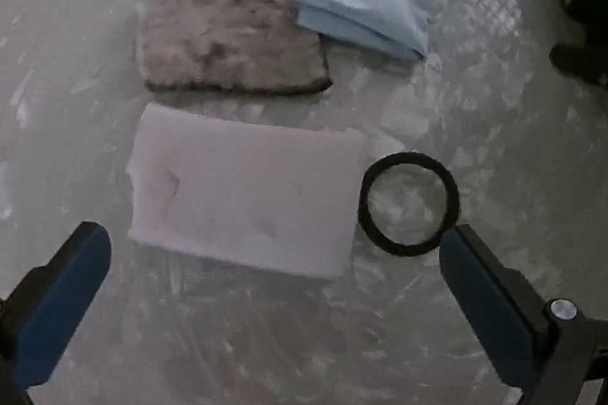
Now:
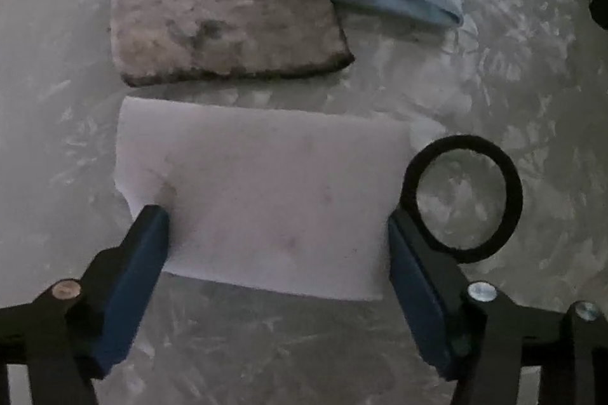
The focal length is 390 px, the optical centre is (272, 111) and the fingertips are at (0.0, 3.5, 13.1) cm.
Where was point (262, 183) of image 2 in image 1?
[252, 175]
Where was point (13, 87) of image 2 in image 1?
[46, 79]
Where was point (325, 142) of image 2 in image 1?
[301, 152]
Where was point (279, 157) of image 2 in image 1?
[264, 162]
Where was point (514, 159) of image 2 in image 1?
[459, 176]
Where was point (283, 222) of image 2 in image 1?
[264, 213]
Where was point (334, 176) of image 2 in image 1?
[306, 179]
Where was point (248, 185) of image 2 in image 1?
[240, 177]
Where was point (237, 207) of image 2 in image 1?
[231, 193]
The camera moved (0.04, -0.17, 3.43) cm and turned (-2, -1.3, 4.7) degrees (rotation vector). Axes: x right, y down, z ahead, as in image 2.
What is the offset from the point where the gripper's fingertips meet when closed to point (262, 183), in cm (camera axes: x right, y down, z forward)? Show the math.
Same point in image 1: (252, 175)
Lens distortion: small
Corrected for the turn = (252, 175) rotated by (2, 1.3, -4.7) degrees = (266, 162)
Parallax in y = 162 - 183 = -21 px
Pixels from centre = 162 - 111 = 51 px
Depth = (focal length * move down - pixels from centre * move ahead) / parallax = (390 * (-0.17) - 51 * 3.43) / (-21) = (-66.3 - 174.93) / (-21) = -241.23 / (-21) = 11.5 cm
Right of the camera = (x - centre x) * depth / focal length = (262 - 272) * 11.5 / 390 = -0.3 cm
Down from the camera = (y - centre y) * depth / focal length = (183 - 111) * 11.5 / 390 = 2.1 cm
From the fingertips = (right, down, depth) - fingertips = (-0.3, 2.1, 11.5) - (0.0, 3.5, 13.1) = (-0.3, -1.4, -1.6) cm
Would the fingertips close on that exact spot? maybe
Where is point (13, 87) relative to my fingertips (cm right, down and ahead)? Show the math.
Same point in image 1: (46, 79)
Lens distortion: too large to triangulate
Estimated depth: about 14.8 cm
Right of the camera: about -11.7 cm
Down from the camera: about -1.1 cm
From the fingertips = (right, down, depth) - fingertips = (-11.7, -1.1, 14.8) - (0.0, 3.5, 13.1) = (-11.7, -4.6, 1.7) cm
Would the fingertips close on that exact spot? no
